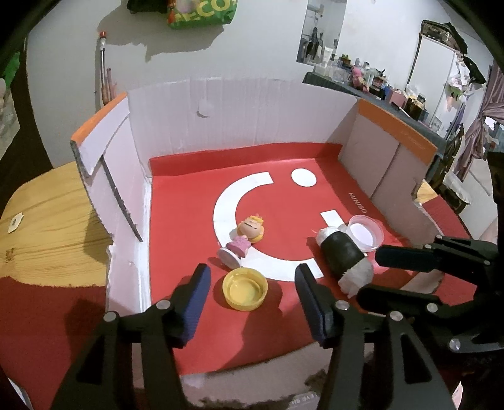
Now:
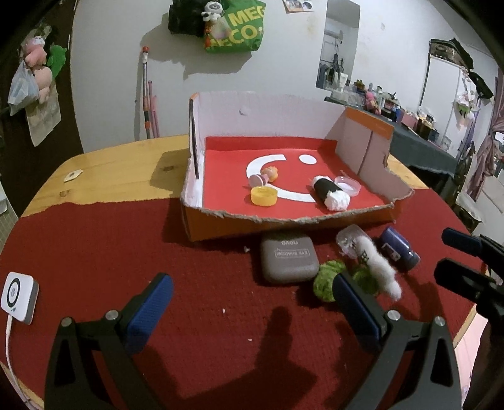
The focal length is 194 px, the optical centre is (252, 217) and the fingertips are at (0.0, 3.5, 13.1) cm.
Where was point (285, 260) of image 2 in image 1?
out of view
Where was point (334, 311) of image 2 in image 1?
out of view
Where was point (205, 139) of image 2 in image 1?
[149, 162]
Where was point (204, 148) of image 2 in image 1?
[150, 174]
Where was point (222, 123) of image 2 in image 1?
[172, 133]
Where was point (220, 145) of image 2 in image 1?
[174, 168]
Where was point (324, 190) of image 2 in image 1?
[339, 260]
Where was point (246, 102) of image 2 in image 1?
[207, 96]
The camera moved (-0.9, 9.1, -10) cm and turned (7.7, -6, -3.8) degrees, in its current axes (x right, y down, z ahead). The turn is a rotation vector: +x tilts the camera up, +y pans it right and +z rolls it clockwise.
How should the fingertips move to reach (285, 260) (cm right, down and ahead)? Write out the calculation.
Match in image 1: out of view, so can't triangulate
Estimated depth ≈ 15.1 cm
Right of the camera = (x - centre x) × depth / focal length = (285 - 252) × 15.1 / 194 = 2.6 cm
Down from the camera = (y - centre y) × depth / focal length = (260 - 217) × 15.1 / 194 = 3.3 cm
From the fingertips = (right, down, depth) - fingertips = (2.6, 3.3, 15.1) - (0.0, 3.5, 13.1) = (2.6, -0.2, 2.0) cm
Between the fingers? no
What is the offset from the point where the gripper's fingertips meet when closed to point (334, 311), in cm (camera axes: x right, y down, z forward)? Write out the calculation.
Match in image 1: out of view, so can't triangulate
Estimated depth ≈ 13.7 cm
Right of the camera ≈ 6.8 cm
Down from the camera ≈ 7.7 cm
From the fingertips = (right, down, depth) - fingertips = (6.8, 7.7, 13.7) - (0.0, 3.5, 13.1) = (6.8, 4.2, 0.6) cm
Between the fingers? no
